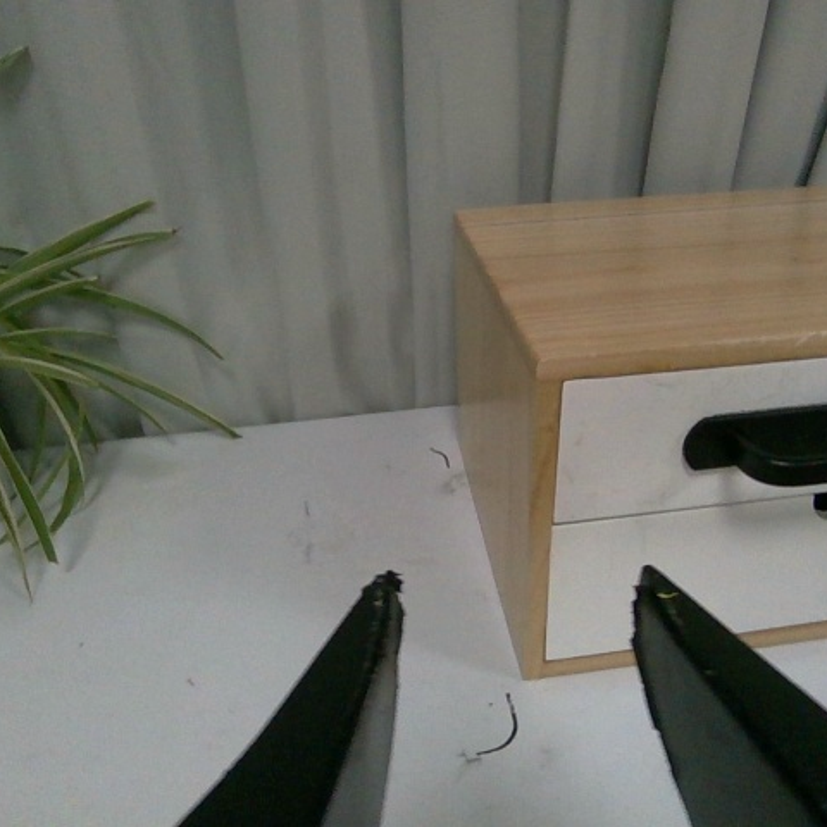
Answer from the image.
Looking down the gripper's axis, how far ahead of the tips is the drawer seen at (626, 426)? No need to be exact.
0.19 metres

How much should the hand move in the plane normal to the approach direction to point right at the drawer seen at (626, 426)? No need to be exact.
right 0.08 metres, then down 0.09 metres

